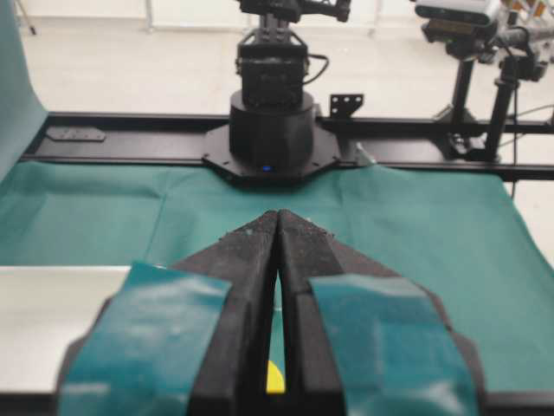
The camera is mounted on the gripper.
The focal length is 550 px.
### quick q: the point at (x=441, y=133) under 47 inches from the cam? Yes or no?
yes

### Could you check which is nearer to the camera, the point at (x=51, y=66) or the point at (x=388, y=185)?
the point at (x=388, y=185)

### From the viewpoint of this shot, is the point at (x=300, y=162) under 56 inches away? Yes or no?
yes

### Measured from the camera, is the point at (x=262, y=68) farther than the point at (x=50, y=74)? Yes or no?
no

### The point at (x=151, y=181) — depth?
30.5 inches

